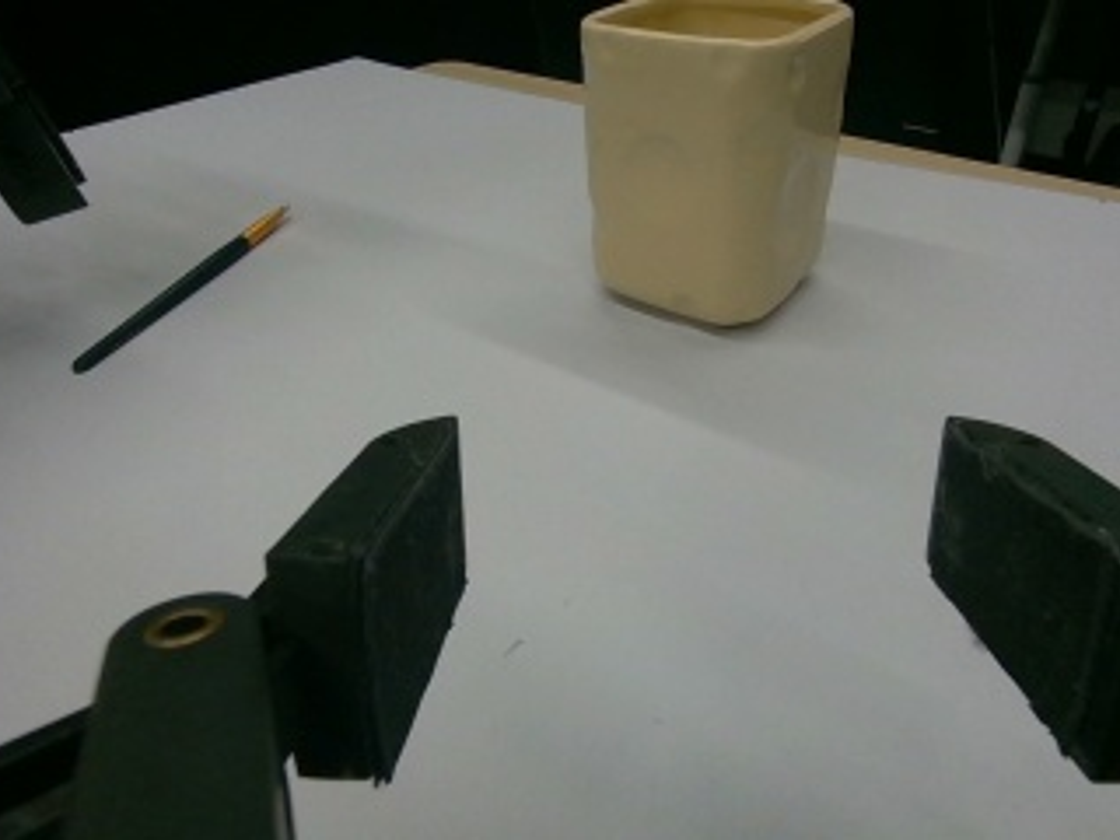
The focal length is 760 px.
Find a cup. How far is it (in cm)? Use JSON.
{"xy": [715, 148], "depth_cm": 26.2}
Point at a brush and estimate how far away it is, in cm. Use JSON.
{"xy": [173, 295], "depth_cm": 33.9}
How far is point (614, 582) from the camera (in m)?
0.21
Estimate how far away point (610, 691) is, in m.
0.19
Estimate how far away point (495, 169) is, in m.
0.46
